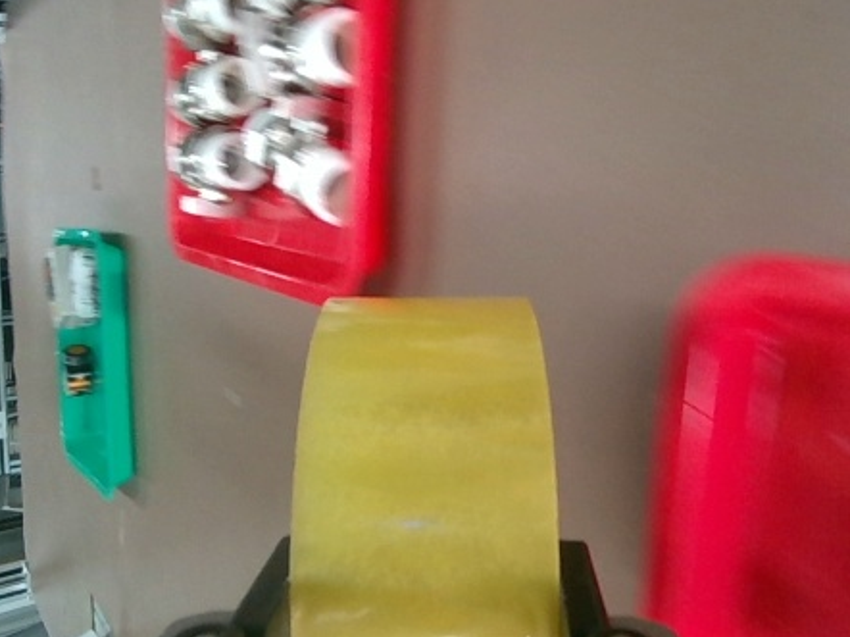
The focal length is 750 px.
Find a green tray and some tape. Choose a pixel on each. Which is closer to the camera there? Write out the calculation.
Green tray: at (87, 420), depth ≈ 105.1 cm
Tape: at (425, 551), depth ≈ 12.5 cm
Compare the depths: 12.5 < 105.1
Answer: tape
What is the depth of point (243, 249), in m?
0.585
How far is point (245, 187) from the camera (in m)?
0.557
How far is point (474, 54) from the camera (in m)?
0.386
